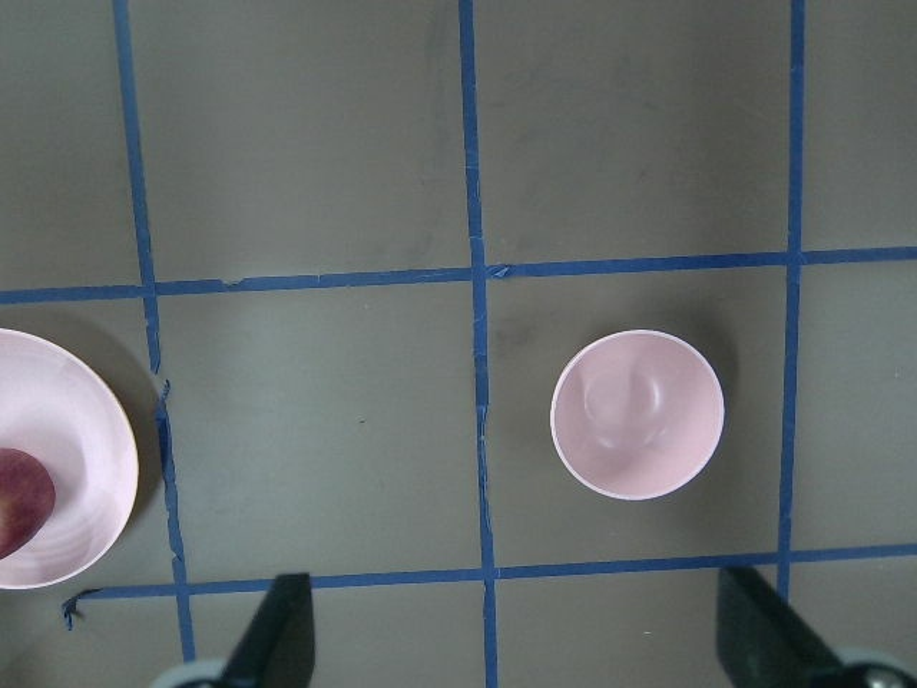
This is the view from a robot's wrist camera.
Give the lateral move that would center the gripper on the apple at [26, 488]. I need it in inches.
12.7 in to the left
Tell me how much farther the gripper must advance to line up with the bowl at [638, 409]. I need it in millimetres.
roughly 348 mm
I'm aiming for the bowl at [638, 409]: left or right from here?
right
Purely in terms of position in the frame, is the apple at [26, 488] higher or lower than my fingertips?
higher
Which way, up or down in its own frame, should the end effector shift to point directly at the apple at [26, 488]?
down
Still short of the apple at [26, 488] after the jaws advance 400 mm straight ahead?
no
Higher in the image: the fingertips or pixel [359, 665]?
the fingertips
